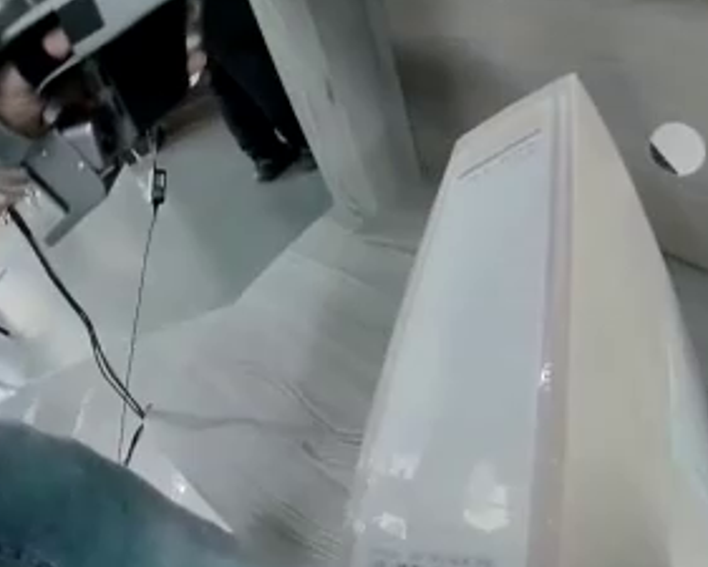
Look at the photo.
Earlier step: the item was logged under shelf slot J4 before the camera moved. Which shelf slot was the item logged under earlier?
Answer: Slot J4
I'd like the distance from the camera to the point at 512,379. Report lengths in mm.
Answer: 66 mm.
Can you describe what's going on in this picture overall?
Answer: A tall pale object with a smooth, bluish-white front and cream side stands at the right on a greyish, wrinkled surface. At the upper left, someone's hands are near some grey and black equipment with dark cables hanging down. The view is tilted and blurry, with a teal shape in the lower left corner.
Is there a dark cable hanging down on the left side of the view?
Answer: Yes, there is.
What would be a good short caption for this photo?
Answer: Tilted view of a pale upright object and hanging cables
